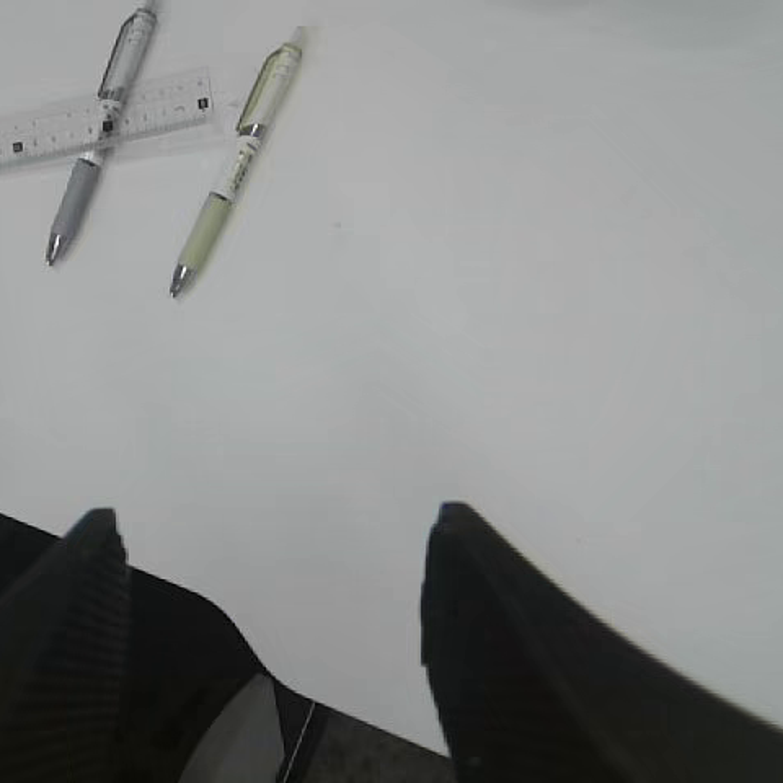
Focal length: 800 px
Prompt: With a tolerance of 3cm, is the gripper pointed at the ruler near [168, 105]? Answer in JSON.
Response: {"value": false}

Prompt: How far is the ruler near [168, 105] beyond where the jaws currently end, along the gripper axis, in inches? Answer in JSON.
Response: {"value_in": 12.9}

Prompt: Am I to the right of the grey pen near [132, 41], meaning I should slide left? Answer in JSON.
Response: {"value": true}

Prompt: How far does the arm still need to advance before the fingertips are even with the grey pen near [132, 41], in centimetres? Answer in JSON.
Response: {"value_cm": 33.8}

